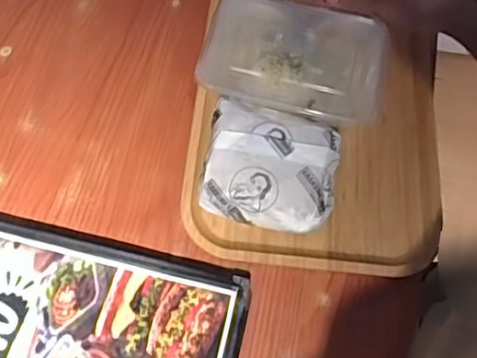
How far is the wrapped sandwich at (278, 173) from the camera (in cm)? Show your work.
Edge pixels: (205, 157), (334, 189)
Actual size ≈ 12.1 cm
Size in the image = √((334 - 205)² + (189 - 157)²) = 133 px
Focal length ≈ 560 px
Depth = focal length × actual size / size in the image = 560 × 12.1 / 133 = 50.9 cm
